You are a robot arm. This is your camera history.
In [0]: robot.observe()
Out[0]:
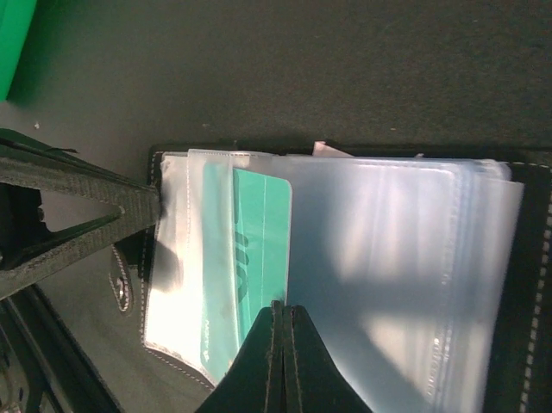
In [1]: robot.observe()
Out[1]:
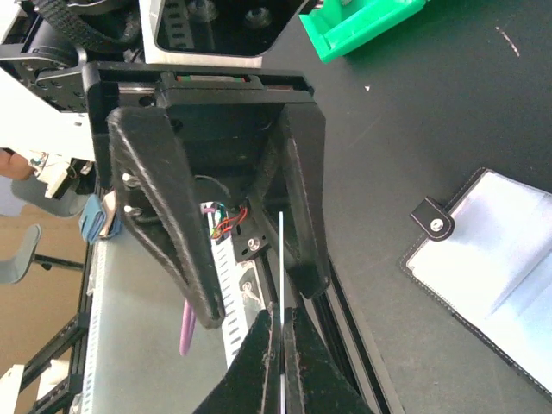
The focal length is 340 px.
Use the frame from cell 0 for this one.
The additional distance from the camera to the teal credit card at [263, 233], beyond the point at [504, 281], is 0.033 m.
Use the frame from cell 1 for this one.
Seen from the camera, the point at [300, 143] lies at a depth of 0.139 m.
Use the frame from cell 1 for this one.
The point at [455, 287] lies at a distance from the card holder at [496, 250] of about 0.037 m.
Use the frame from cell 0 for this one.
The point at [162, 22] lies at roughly 0.166 m from the camera.
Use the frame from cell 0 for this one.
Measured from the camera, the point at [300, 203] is 0.112 m away.
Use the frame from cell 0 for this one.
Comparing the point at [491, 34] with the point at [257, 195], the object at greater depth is the point at [257, 195].
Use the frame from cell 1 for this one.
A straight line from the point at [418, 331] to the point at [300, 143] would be 0.188 m long.
